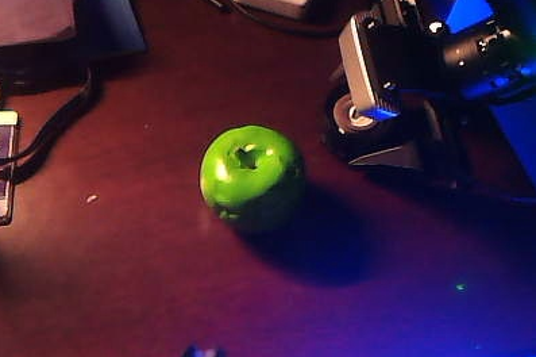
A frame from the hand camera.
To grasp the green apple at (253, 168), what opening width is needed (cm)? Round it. about 8 cm
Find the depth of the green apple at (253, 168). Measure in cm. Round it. about 45 cm
